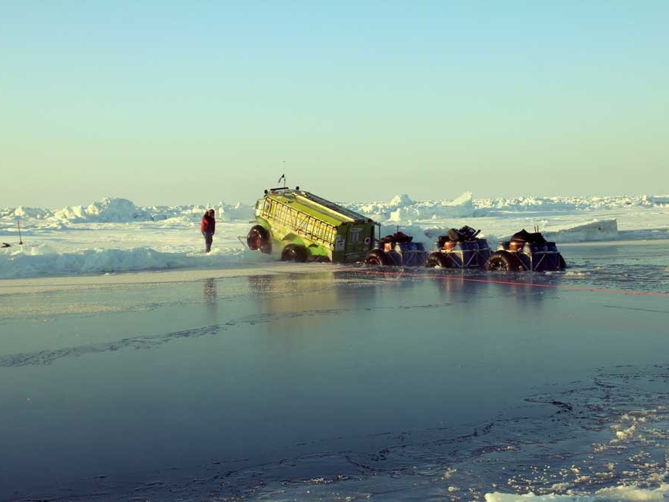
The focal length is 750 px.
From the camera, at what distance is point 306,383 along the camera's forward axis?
797 centimetres

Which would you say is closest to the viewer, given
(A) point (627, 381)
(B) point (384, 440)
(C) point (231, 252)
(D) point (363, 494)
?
(D) point (363, 494)

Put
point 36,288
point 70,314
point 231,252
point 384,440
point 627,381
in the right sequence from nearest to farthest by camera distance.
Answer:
point 384,440 < point 627,381 < point 70,314 < point 36,288 < point 231,252

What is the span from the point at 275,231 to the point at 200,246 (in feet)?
28.8

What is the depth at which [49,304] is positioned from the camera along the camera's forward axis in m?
15.9

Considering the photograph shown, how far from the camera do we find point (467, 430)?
20.0 feet

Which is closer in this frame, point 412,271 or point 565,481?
point 565,481

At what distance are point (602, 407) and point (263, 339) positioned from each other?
5.33 metres

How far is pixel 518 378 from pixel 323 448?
3.07 metres

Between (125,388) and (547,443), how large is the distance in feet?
14.5

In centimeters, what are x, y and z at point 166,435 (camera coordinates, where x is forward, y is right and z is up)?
(620, -138, -152)

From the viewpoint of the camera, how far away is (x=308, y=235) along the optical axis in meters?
26.8

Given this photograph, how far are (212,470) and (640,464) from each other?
2.99 meters

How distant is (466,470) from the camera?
5175 mm

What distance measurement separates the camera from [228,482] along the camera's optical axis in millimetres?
5081

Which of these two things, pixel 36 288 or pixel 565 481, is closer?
pixel 565 481

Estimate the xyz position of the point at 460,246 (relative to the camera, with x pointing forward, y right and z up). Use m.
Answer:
(23.51, 3.98, 0.14)

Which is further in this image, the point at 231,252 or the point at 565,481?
the point at 231,252

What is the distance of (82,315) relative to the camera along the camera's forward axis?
1390 centimetres

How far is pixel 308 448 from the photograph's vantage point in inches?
227

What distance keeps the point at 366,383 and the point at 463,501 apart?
132 inches

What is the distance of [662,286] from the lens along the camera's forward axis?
16771 millimetres

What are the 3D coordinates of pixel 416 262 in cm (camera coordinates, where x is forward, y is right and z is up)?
(2522, 277, -38)
